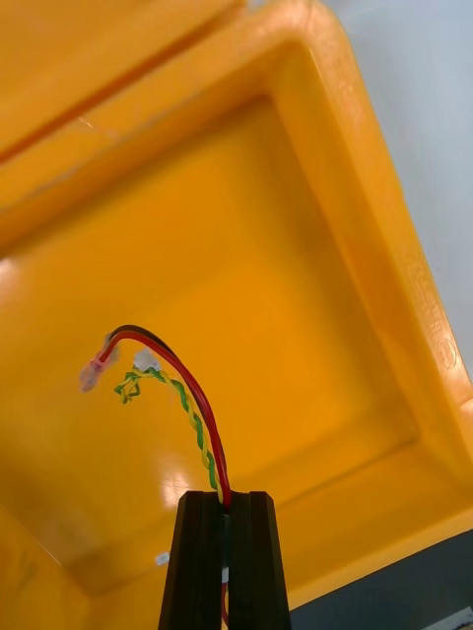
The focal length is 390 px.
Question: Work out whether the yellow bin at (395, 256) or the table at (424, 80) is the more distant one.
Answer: The table.

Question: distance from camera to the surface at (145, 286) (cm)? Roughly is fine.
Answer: 24 cm.

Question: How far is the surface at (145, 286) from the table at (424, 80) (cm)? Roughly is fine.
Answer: 20 cm.

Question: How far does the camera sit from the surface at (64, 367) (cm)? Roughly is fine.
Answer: 25 cm.

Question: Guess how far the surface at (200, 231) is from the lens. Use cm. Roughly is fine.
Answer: 24 cm.

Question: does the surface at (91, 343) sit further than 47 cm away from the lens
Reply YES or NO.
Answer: NO.

